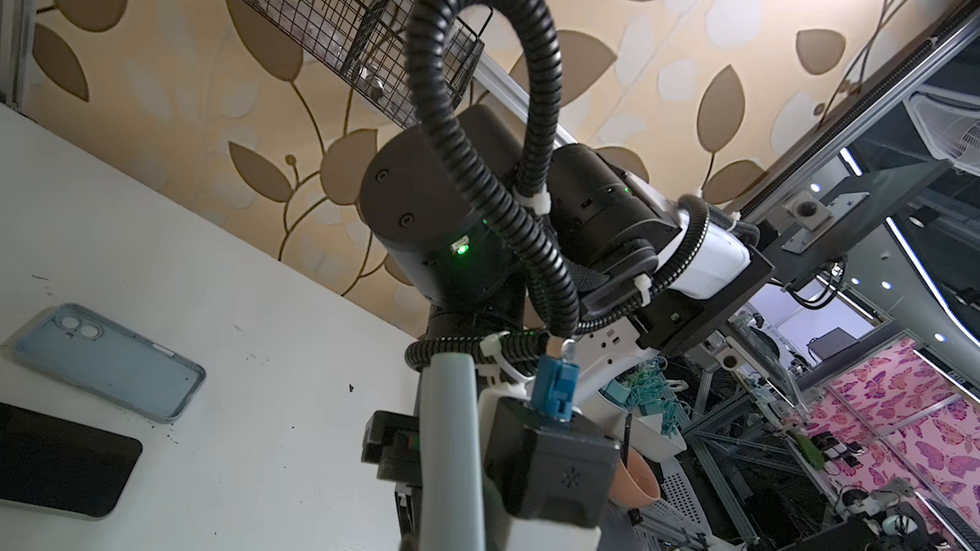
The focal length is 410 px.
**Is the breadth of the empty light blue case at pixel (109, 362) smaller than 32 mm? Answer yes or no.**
no

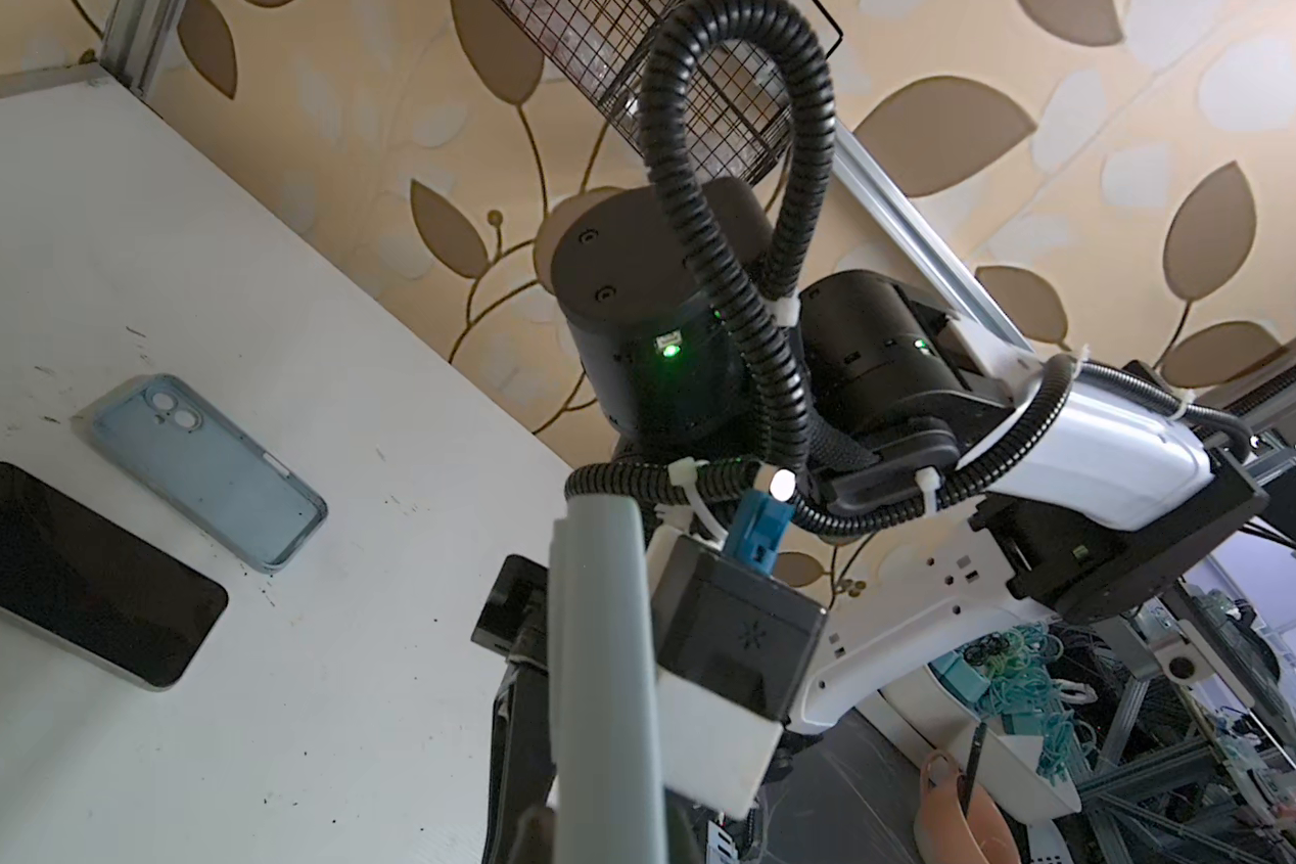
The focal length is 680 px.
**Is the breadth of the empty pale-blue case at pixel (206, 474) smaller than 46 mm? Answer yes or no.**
no

